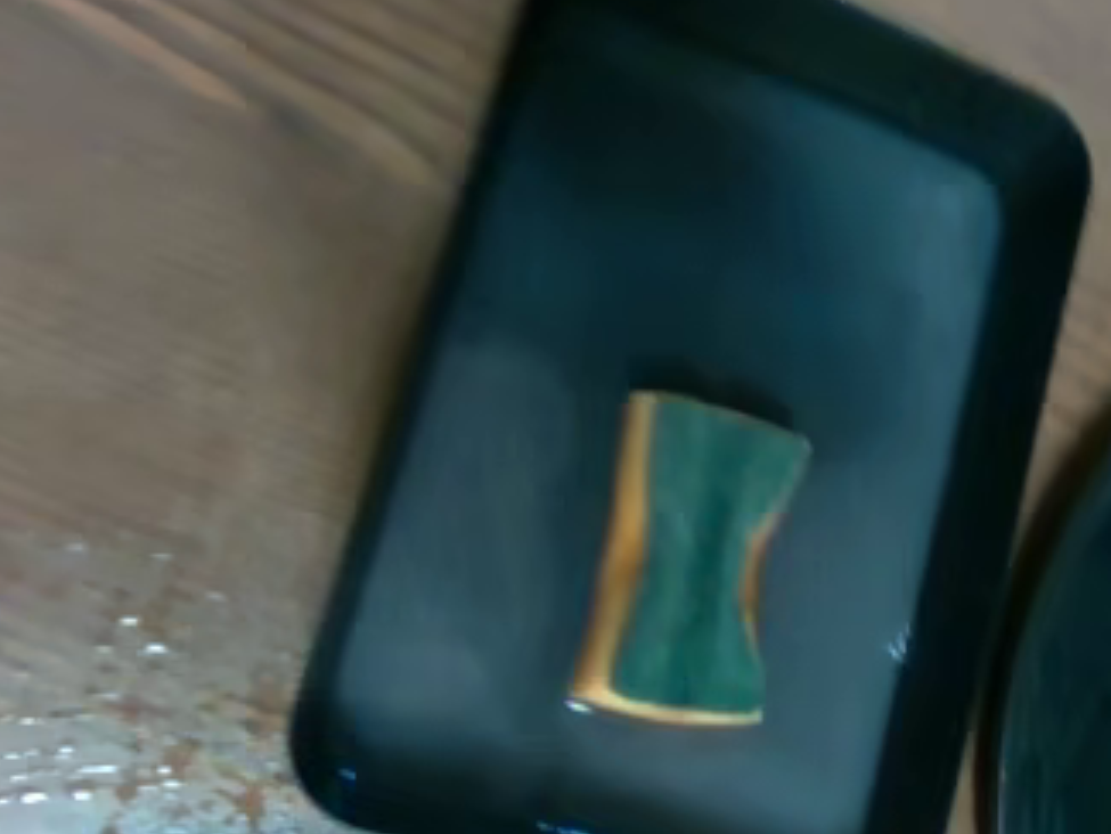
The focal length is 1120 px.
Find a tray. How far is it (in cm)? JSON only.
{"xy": [764, 237], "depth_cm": 36.2}
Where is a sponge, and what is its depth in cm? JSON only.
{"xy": [709, 466], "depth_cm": 32.0}
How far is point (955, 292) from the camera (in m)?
0.383
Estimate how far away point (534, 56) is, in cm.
34.0
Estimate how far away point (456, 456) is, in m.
0.329
